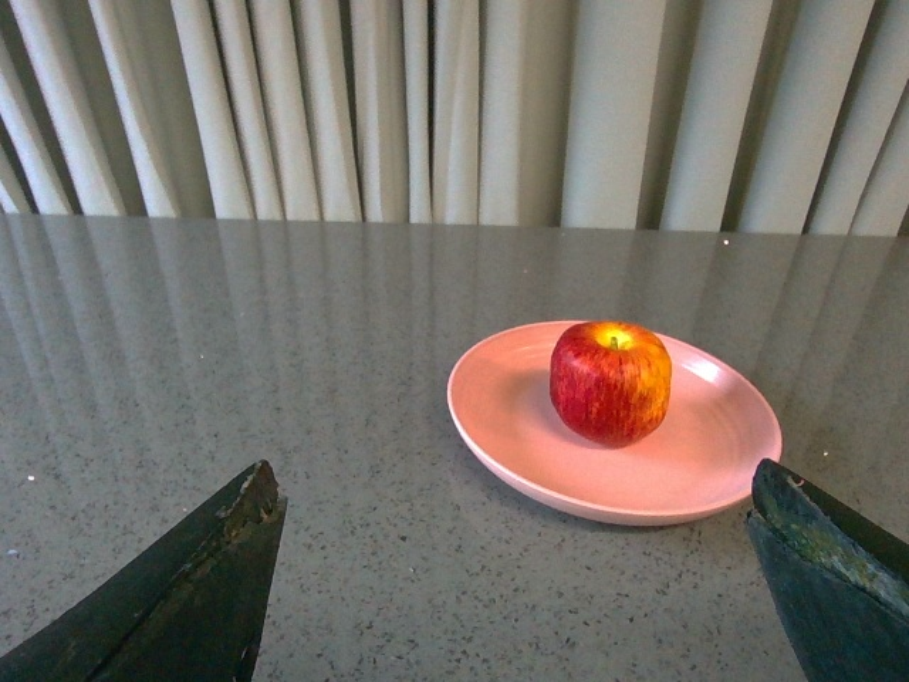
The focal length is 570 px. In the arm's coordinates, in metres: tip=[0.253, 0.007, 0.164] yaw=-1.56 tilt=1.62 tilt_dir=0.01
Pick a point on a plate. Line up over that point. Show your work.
Plate: at (710, 455)
Where the gripper would land: below the image
Offset right in the image ≈ 0.146 m
Offset up in the image ≈ 0.181 m
Image right, in the arm's axes = (cos(yaw), sin(yaw)) = (cos(-1.56), sin(-1.56)) = (0.011, -1.000)
Image up, in the arm's axes = (-sin(yaw), cos(yaw)) = (1.000, 0.011)
Move = offset right · image right + offset up · image up = 0.146 · (0.011, -1.000) + 0.181 · (1.000, 0.011) = (0.183, -0.144) m
Target = tip + move = (0.253, 0.007) + (0.183, -0.144) = (0.436, -0.137) m
Distance to move = √(0.183² + (-0.144)²) = 0.233 m
Lined up to begin with (within 0.02 m)? 0.233 ≥ 0.02, so no
